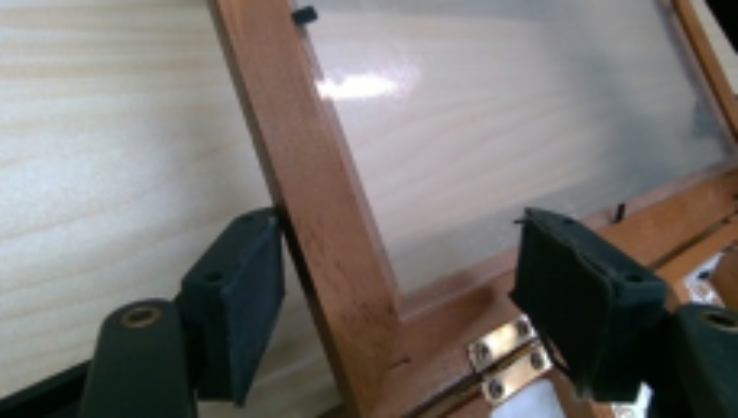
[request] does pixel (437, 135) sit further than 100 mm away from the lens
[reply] yes
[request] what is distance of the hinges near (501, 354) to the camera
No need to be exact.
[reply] roughly 105 mm
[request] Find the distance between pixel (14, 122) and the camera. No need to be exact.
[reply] roughly 119 mm
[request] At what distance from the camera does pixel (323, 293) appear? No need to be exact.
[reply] roughly 84 mm
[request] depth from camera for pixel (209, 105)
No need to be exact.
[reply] roughly 147 mm
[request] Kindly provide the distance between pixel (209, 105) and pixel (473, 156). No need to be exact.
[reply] roughly 119 mm
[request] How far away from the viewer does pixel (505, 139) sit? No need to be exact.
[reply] roughly 213 mm
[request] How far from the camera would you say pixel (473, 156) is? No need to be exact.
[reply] roughly 198 mm
